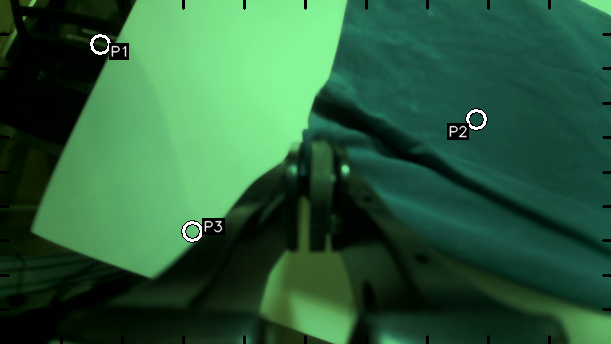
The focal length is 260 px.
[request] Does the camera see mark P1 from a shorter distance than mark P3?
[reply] no
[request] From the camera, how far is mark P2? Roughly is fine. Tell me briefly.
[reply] It's about 22 centimetres away.
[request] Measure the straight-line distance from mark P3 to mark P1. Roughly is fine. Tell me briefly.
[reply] Somewhere around 91 centimetres.
